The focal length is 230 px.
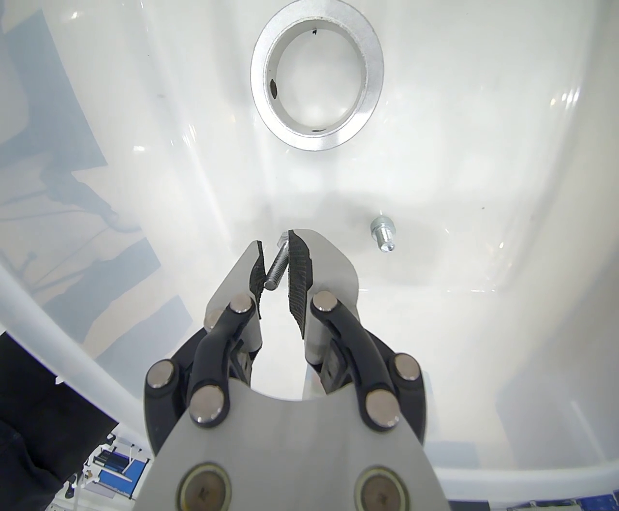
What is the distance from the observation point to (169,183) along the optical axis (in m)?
0.137

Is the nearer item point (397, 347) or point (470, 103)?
point (470, 103)

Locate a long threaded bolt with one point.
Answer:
(272, 276)

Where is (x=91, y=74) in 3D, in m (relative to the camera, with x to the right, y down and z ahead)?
(-0.100, -0.087, 0.108)

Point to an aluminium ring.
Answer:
(316, 139)

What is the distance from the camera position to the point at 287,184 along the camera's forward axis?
0.407 ft

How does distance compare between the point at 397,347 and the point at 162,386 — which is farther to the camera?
the point at 397,347

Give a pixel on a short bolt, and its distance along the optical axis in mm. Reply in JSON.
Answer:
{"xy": [383, 234], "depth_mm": 116}

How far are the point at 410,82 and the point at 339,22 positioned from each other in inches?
1.45

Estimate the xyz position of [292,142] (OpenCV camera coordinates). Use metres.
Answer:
(-0.001, -0.045, 0.098)

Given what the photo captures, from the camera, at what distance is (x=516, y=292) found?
13.4 cm

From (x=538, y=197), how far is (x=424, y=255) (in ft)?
0.197

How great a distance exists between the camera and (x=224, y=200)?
13.7 cm

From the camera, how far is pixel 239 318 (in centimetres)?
8.2

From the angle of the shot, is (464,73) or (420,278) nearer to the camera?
(464,73)

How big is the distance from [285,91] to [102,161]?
11.8 centimetres

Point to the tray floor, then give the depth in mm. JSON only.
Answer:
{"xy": [483, 145], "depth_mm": 95}

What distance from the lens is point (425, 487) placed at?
0.144 feet

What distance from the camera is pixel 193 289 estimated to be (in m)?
0.191

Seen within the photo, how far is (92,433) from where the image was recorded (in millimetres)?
518

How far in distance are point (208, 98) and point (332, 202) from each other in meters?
0.078
